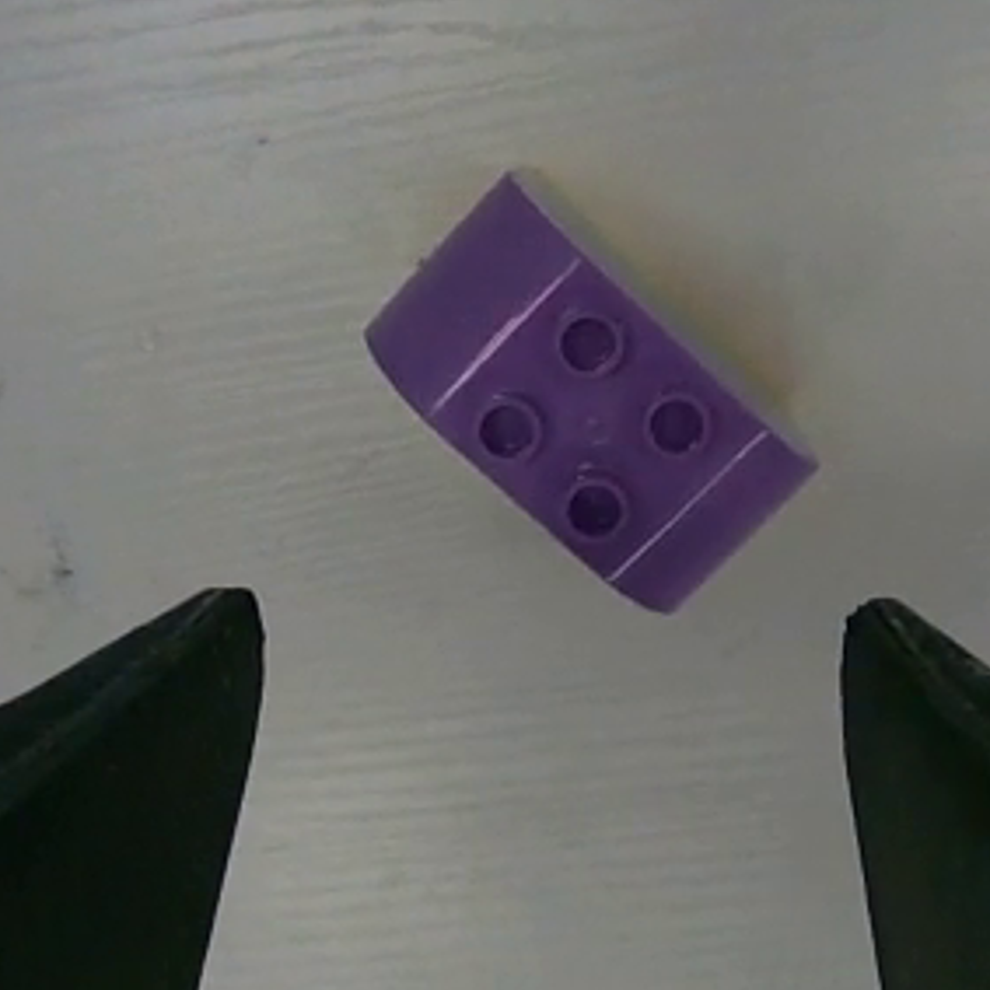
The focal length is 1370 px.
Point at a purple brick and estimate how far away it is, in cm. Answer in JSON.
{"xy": [515, 341], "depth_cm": 18.2}
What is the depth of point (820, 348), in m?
0.240
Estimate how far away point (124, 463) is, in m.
0.247
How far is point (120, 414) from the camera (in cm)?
24.5
